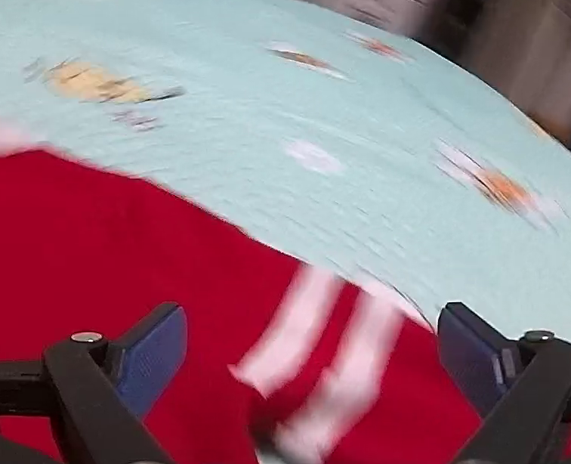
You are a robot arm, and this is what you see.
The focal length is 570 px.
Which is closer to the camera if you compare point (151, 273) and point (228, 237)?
Point (151, 273).
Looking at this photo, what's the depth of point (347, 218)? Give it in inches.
Depth: 17.1 in.
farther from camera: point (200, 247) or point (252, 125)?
Farther: point (252, 125)
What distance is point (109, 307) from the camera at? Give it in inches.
That's 9.9 in.
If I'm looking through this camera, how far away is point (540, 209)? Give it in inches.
It's about 24.7 in away.
